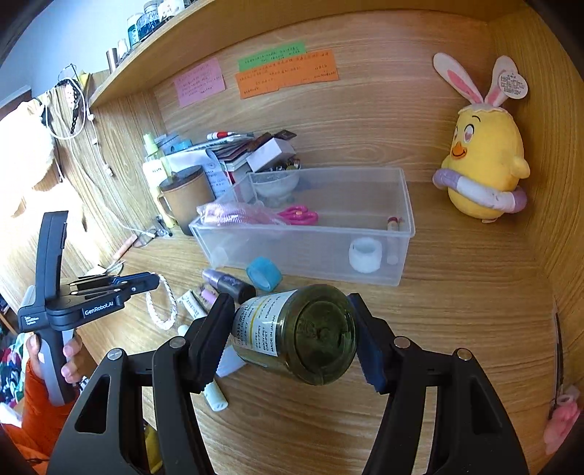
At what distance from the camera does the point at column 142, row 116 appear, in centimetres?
approximately 42.4 centimetres

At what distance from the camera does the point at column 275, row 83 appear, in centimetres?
approximately 36.1 centimetres

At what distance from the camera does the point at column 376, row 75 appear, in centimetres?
approximately 28.9 centimetres

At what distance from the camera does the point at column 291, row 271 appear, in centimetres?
approximately 26.4 centimetres

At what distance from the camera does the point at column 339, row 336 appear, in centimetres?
approximately 9.2 centimetres

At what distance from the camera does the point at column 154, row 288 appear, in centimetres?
approximately 23.3 centimetres

